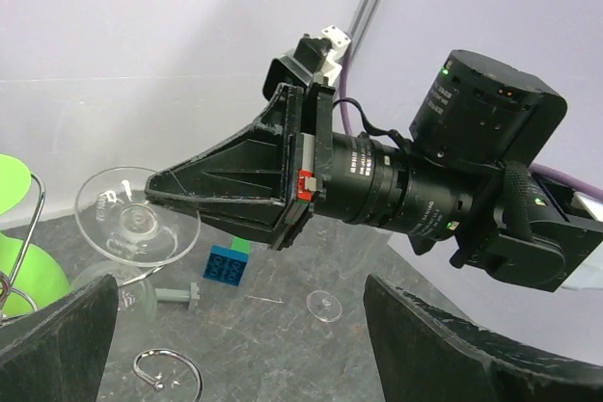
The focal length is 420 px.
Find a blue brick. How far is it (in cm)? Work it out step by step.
Pixel: (227, 265)
Endpoints: (208, 260), (243, 270)
Size in the image = sqrt((243 - 208)**2 + (270 - 260)**2) = 36 px
True size ~ 6.2 cm
Depth = focal length * true size / size in the image = 420 * 6.2 / 36 = 72.3 cm
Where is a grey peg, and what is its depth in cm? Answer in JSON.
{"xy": [176, 294], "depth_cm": 65.2}
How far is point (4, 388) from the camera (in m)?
0.078
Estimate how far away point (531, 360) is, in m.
0.076
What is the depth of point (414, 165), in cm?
26.6
